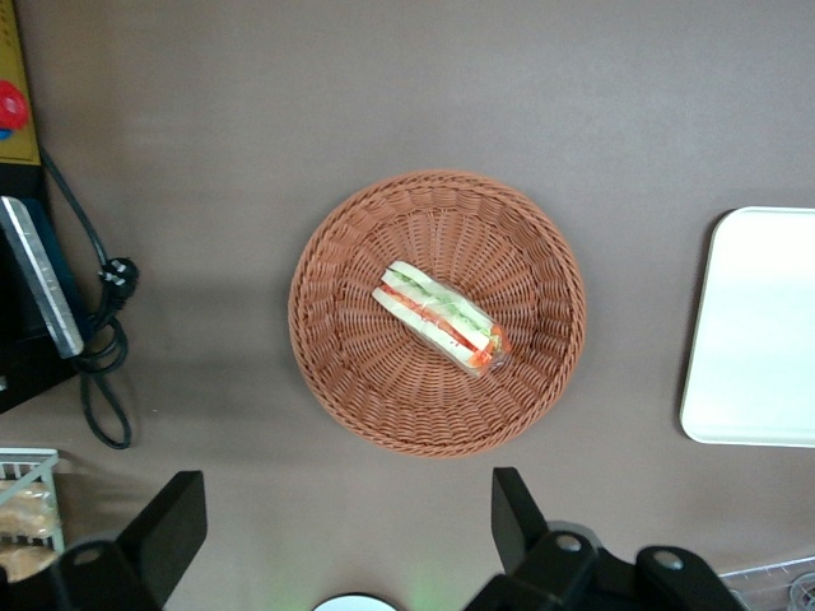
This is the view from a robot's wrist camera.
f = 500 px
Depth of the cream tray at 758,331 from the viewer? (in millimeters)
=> About 532 mm from the camera.
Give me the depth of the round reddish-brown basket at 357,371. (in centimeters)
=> Around 54.6 cm.
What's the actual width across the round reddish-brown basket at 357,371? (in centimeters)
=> I'd estimate 29.1 cm.
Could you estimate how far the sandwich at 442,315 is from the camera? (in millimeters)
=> 437 mm, roughly.
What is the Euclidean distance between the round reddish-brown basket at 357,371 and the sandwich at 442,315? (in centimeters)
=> They're about 15.3 cm apart.
